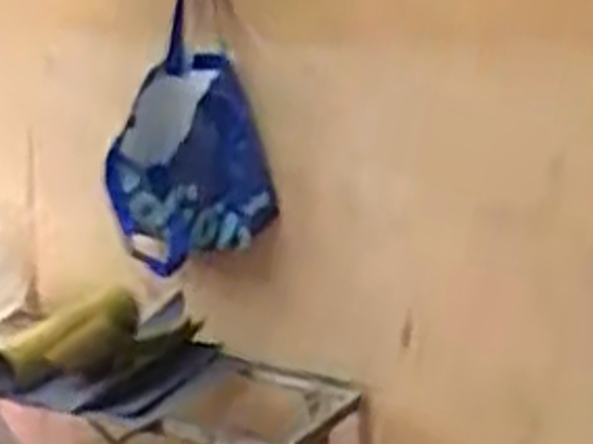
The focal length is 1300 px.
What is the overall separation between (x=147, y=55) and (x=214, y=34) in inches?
4.16

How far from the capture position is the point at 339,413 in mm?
1792

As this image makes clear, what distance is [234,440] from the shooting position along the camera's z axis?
1.56 meters

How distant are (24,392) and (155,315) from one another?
10.42 inches

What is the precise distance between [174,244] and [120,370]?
0.20 m

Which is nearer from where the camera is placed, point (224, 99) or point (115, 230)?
point (224, 99)

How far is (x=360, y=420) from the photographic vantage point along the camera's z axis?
178.1 centimetres

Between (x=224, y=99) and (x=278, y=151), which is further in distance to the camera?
(x=278, y=151)

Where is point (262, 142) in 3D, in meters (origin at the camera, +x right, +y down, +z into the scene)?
(-0.053, -0.120, 1.979)

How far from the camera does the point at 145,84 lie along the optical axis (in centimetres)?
180.6

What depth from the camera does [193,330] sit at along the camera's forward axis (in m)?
1.94

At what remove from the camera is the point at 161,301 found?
1930 mm

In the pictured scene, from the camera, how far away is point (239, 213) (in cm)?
185.0

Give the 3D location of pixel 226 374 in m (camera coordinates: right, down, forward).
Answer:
(-0.102, 0.223, 1.892)

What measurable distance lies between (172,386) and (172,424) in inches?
10.18

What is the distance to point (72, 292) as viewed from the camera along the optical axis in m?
2.03

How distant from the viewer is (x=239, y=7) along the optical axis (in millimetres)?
1792

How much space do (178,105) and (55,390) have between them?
42.1 centimetres

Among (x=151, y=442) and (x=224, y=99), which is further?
(x=151, y=442)

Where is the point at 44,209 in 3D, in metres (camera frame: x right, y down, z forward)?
(-0.400, -0.021, 2.047)

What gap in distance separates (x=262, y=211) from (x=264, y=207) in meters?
0.01
